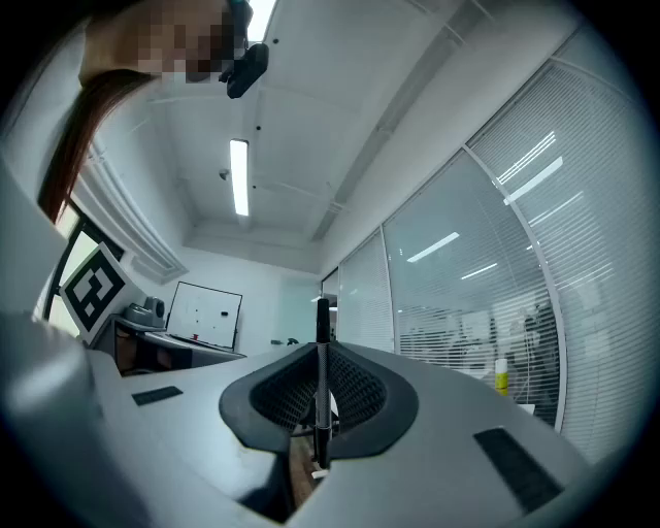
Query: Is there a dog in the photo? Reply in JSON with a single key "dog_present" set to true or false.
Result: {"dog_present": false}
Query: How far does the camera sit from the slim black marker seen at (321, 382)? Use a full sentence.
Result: The distance between the lens and the slim black marker seen at (321, 382) is 9 cm.
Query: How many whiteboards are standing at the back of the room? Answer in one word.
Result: One
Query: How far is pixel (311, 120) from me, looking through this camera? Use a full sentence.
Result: From the viewpoint of this photo, pixel (311, 120) is 154 cm away.
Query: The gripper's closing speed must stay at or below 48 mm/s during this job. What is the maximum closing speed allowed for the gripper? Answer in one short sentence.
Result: The maximum closing speed is 48 mm/s.
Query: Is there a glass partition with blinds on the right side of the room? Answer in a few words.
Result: Yes, there is.
